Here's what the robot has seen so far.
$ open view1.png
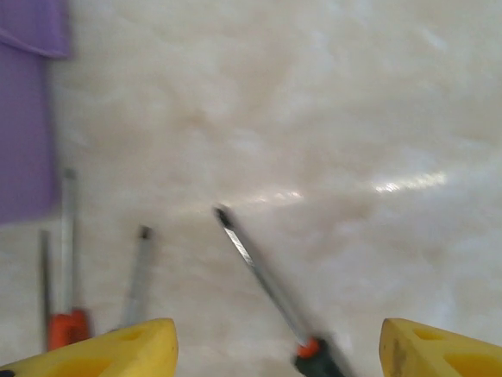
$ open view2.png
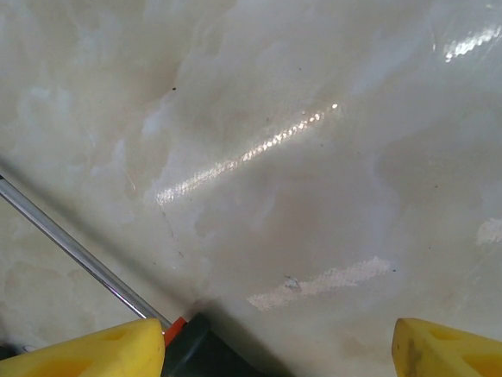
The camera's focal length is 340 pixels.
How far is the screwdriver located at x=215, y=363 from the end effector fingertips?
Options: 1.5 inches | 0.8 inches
1.5 inches
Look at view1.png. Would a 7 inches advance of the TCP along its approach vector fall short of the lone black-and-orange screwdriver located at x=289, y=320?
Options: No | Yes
No
